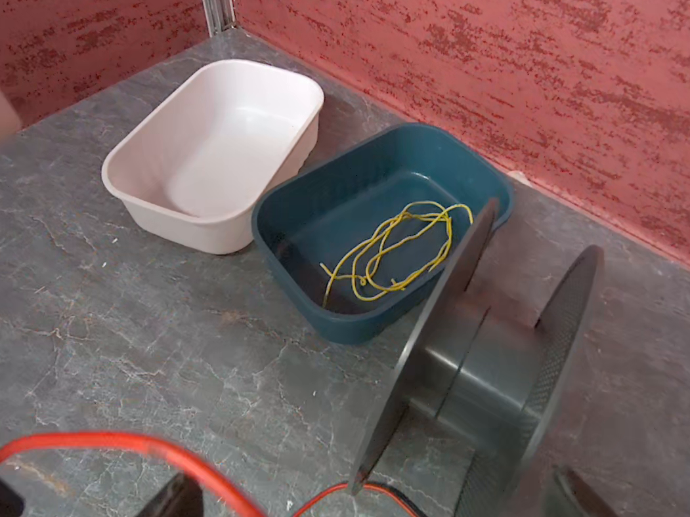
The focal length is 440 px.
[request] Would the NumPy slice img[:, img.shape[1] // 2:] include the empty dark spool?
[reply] yes
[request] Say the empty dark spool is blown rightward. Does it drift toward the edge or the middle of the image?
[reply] the edge
